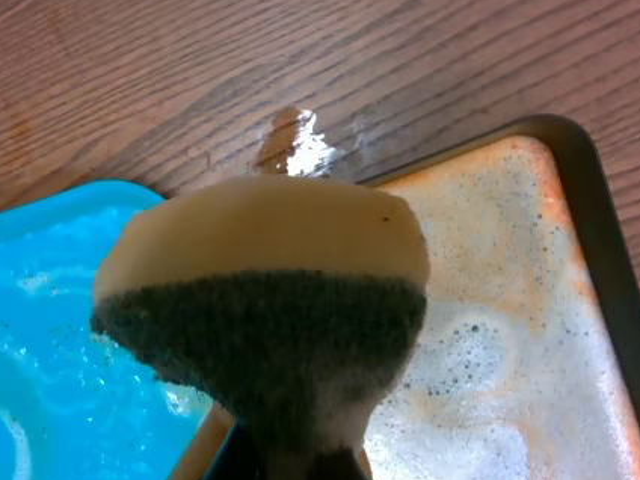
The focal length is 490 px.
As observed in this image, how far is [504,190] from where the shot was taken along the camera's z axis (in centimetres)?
26.4

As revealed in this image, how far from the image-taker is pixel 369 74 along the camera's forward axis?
0.264m

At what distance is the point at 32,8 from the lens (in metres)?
0.261

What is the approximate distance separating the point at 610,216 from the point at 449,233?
7.3 cm

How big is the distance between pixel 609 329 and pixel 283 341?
257 millimetres

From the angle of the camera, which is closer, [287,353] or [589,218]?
[287,353]

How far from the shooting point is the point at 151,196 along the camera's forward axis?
0.261 meters

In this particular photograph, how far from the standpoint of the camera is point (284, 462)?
69 mm

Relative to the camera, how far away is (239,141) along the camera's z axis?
26.8 cm

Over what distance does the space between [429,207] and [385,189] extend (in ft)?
0.082

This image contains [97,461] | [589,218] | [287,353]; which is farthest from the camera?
[97,461]

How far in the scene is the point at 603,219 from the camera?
0.247 m

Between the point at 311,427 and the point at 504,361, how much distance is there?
9.08 inches

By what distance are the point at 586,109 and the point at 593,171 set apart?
47mm

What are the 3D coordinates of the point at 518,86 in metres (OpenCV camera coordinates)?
(0.103, -0.080, 0.265)

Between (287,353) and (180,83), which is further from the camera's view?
(180,83)

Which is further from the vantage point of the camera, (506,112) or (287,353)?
(506,112)

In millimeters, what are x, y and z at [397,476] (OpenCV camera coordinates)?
(44, 135, 280)

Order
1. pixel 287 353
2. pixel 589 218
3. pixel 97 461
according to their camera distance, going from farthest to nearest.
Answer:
pixel 97 461 → pixel 589 218 → pixel 287 353

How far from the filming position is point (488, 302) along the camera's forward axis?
27.0cm

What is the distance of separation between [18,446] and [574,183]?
0.351 metres

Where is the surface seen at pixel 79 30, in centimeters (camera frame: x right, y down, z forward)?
(-13.3, -11.6, 26.3)

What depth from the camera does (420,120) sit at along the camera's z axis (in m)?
0.267
